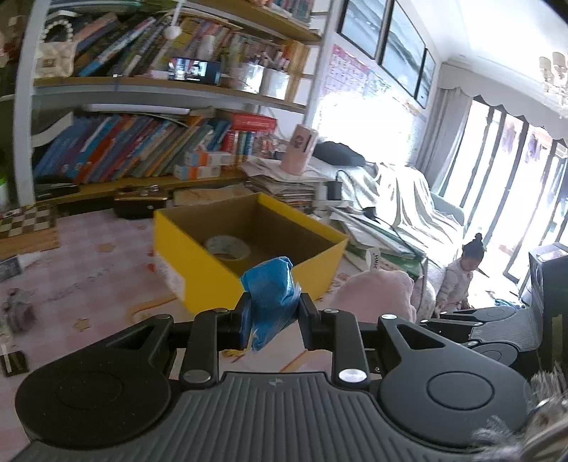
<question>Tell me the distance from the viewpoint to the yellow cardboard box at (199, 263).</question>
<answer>32.1 cm</answer>
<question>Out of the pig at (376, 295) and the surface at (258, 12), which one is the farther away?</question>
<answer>the surface at (258, 12)</answer>
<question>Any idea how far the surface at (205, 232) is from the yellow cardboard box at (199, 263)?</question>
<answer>16.1 cm</answer>
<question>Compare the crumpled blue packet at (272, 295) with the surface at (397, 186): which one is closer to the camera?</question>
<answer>the crumpled blue packet at (272, 295)</answer>
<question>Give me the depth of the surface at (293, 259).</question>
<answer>52.1 cm</answer>
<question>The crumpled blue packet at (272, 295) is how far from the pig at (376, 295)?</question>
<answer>10.8 cm</answer>
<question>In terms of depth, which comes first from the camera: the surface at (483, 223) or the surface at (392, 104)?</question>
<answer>the surface at (392, 104)</answer>
